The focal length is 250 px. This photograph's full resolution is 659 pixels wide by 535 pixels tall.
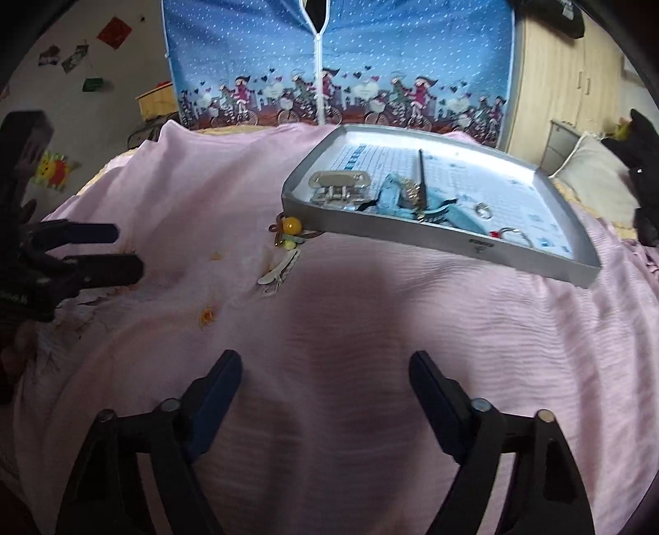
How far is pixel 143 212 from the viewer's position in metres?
0.24

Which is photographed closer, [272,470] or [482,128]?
[272,470]

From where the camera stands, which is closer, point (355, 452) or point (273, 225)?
point (355, 452)

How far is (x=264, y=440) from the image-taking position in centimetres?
10.4

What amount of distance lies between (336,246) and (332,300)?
0.06 metres

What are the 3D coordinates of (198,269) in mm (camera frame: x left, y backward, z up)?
(106, -193, 14)

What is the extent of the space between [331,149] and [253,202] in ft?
0.49

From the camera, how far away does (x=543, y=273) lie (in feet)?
0.58

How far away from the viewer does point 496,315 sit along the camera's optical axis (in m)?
0.15

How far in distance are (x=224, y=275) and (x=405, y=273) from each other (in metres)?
0.14

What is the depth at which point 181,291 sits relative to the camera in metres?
0.17

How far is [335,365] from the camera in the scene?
0.450ft

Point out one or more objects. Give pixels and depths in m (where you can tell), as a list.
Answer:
- pink bedspread [371,329]: 0.154 m
- shallow grey cardboard tray [449,243]: 0.193 m
- yellow-bead hair tie [293,225]

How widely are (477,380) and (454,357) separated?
0.02m

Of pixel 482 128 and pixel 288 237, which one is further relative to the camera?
pixel 482 128

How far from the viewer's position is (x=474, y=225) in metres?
0.20

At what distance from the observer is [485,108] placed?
0.67 metres

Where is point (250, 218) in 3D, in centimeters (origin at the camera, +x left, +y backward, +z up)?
(7.6, -24.4, 6.9)
